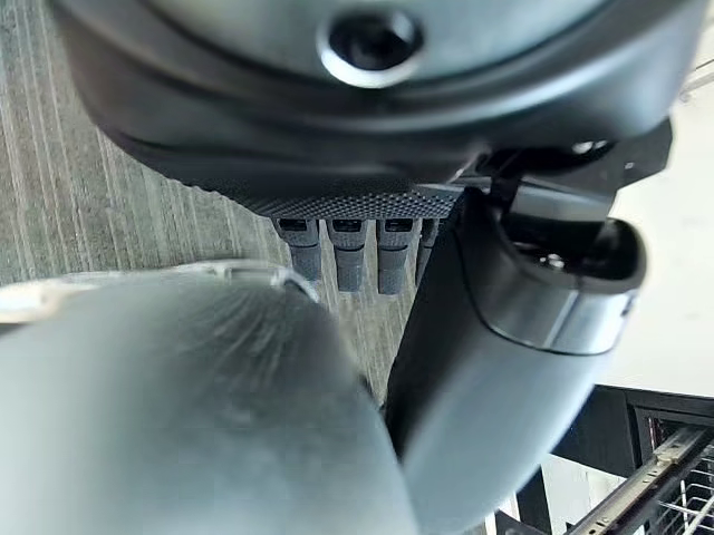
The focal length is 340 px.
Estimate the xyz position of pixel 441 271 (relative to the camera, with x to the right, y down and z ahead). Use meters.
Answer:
(0.013, -0.002, 0.067)

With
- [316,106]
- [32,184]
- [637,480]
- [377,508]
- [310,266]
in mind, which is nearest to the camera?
[316,106]

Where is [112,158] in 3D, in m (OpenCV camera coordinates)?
(-0.419, -0.199, 0.537)

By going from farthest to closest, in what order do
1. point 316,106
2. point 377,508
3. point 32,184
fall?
point 32,184 → point 377,508 → point 316,106

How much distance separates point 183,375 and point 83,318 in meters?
0.038

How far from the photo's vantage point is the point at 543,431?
0.231ft

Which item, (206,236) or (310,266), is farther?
(206,236)

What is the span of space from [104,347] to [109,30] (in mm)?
66

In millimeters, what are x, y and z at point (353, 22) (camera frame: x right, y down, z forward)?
(-3, -31, 40)

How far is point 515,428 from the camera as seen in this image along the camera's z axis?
7.0 cm

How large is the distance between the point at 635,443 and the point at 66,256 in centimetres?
90.7

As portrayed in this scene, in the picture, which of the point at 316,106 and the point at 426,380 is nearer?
the point at 316,106

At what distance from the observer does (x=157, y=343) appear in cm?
8.0

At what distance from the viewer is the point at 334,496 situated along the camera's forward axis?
0.066 meters

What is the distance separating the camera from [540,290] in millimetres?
55

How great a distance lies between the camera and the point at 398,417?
8.1 cm

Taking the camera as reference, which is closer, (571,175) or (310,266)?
(571,175)

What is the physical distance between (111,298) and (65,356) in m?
0.026

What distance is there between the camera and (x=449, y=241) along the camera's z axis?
66 mm

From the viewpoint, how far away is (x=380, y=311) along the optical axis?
766 millimetres

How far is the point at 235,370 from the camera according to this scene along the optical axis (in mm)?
80

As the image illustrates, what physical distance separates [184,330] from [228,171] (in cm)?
4.4

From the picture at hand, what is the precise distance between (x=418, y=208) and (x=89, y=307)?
9.5 cm
